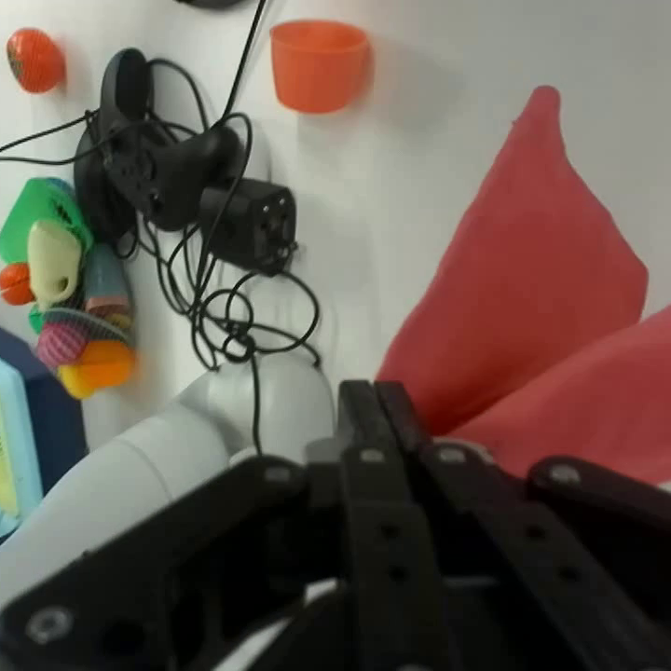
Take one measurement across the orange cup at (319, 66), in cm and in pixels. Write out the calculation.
Physical span ≈ 6.4 cm
Endpoints: (272, 66), (373, 66)
Span in pixels = 373 − 272 = 101 px
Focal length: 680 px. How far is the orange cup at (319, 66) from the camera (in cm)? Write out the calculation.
Depth = focal length × physical span / span in pixels = 680 × 6.4 / 101 = 43.1 cm
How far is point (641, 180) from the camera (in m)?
0.33
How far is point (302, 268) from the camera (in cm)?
51.8
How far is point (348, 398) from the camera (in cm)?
15.7
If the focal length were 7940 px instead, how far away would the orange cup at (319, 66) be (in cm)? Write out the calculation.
Depth = focal length × physical span / span in pixels = 7940 × 6.4 / 101 = 503.1 cm
